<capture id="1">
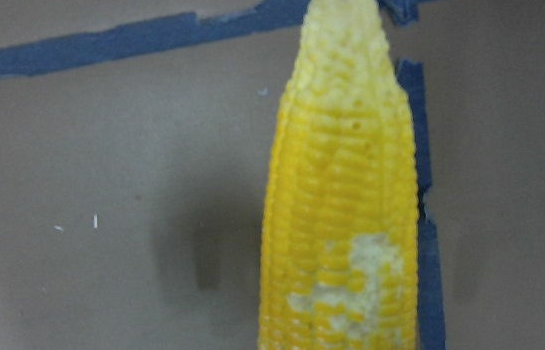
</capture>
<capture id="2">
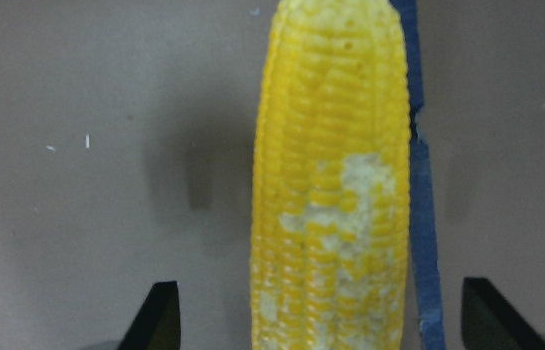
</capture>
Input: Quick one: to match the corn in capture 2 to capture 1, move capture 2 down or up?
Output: down
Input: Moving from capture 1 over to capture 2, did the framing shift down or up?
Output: down
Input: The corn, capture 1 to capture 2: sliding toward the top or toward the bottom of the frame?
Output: toward the top
